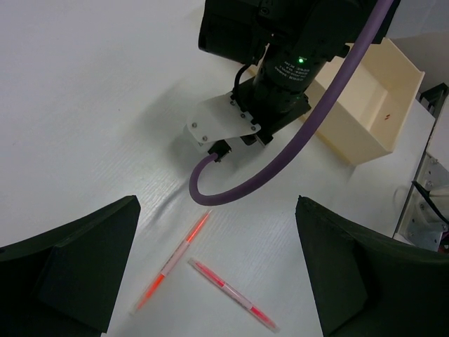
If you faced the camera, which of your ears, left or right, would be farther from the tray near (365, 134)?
right
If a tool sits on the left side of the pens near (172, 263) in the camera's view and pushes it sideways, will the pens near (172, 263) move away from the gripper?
no
